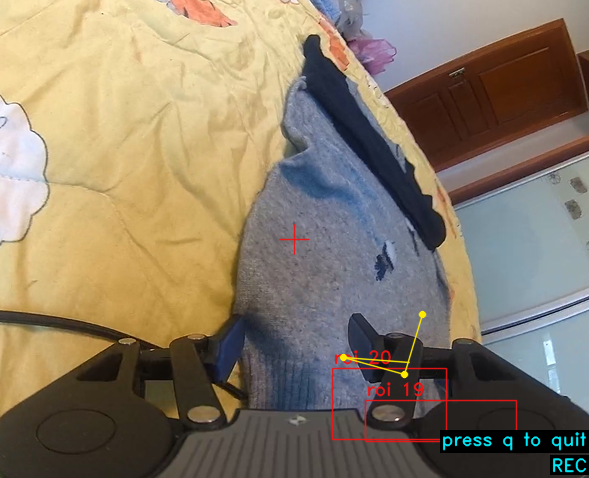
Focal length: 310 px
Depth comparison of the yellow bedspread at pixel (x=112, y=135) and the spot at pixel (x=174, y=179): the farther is the spot at pixel (x=174, y=179).
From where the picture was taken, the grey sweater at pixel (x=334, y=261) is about 9.7 inches away.
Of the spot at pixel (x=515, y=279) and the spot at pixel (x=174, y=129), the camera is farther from the spot at pixel (x=515, y=279).
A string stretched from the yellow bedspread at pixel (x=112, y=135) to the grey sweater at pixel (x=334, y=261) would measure 7.2 inches.
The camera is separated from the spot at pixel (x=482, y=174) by 91.2 inches.
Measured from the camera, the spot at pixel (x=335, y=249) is 9.9 inches away.
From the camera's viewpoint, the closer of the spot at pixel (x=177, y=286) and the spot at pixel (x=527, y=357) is the spot at pixel (x=177, y=286).
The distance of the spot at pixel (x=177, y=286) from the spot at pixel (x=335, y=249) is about 5.7 inches.
